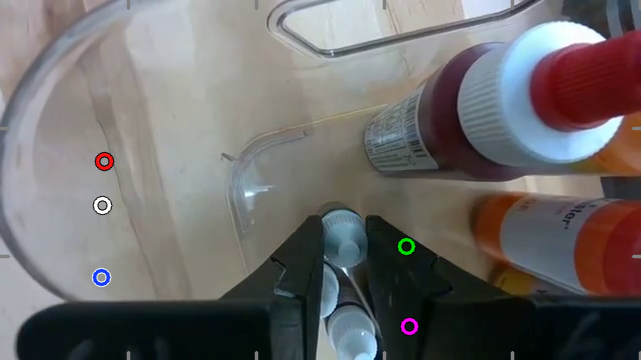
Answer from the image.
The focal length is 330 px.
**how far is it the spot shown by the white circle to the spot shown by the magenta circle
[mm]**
144 millimetres

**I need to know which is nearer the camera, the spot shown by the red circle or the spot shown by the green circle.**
The spot shown by the green circle

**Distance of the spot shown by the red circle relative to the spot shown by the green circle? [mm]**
141 millimetres

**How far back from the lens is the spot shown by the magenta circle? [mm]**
72 millimetres

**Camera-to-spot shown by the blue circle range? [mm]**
149 millimetres

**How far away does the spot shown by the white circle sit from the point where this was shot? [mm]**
149 millimetres

